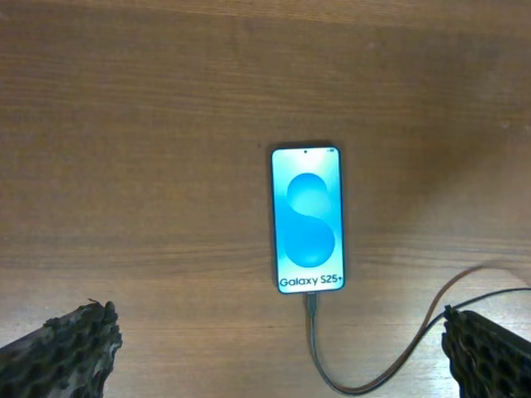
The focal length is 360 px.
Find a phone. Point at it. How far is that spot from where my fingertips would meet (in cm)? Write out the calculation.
Where the fingertips would meet: pixel (284, 326), depth ≈ 9.5 cm
Phone: pixel (305, 167), depth ≈ 38.6 cm
Ahead = object depth - fingertip depth = 38.6 - 9.5 = 29.1 cm
Right of the fingertips ≈ 2.0 cm
Down from the fingertips ≈ -6.8 cm
Distance = √(ahead² + right² + down²) = √(29.1² + 2.0² + (-6.8)²) = 30.0 cm
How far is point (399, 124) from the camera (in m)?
0.405
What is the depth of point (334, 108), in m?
0.396
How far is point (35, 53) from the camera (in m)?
0.357
